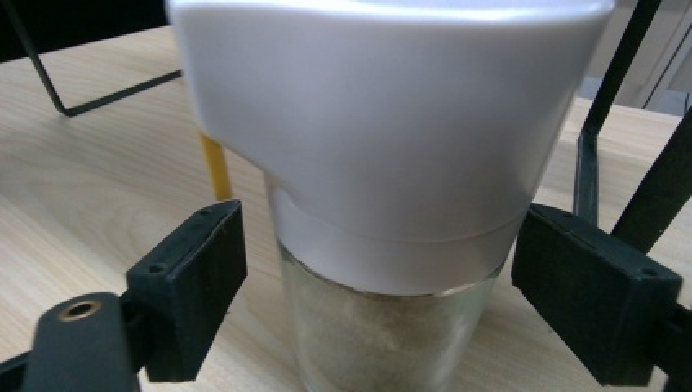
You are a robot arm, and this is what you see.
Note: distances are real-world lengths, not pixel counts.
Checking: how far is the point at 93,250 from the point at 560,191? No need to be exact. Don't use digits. twenty-nine centimetres
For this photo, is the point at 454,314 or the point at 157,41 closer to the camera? the point at 454,314
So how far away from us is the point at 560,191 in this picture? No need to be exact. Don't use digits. twenty-four centimetres
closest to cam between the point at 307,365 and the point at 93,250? the point at 307,365
